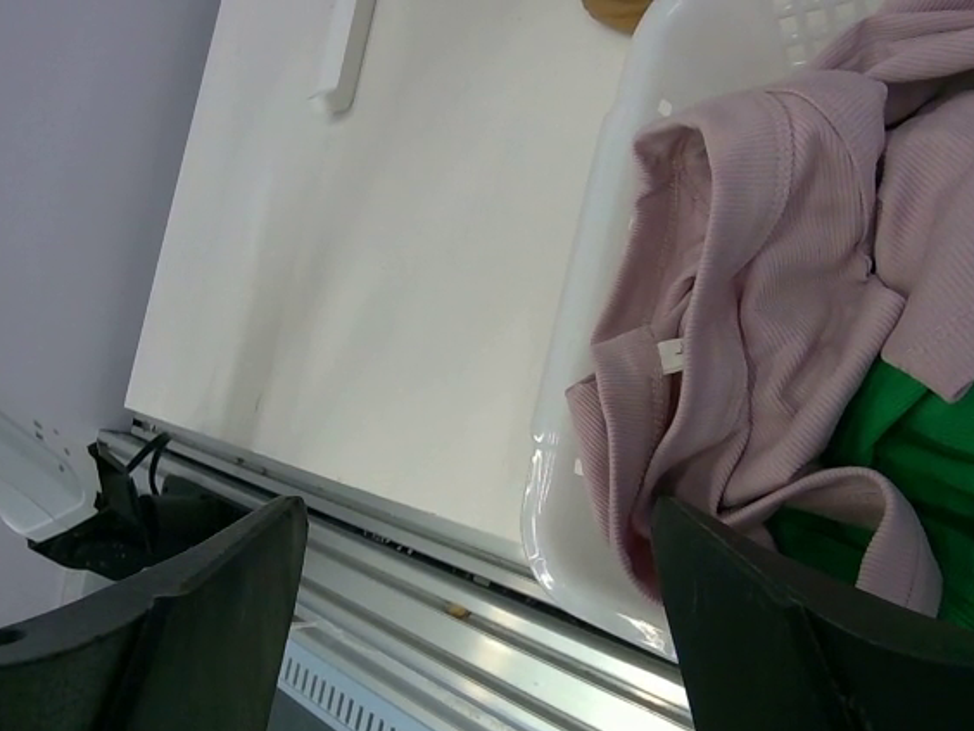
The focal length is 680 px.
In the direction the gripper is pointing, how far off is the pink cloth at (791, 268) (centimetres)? 9.4 centimetres
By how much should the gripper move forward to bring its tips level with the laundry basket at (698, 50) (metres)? 0.209 metres
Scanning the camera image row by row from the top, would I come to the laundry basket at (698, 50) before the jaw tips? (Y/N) Y
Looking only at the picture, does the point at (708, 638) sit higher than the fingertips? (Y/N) N
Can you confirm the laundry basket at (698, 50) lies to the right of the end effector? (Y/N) Y
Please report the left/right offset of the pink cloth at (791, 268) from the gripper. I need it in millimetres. 100 millimetres to the right
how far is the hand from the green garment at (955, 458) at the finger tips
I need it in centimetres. 14.5 centimetres
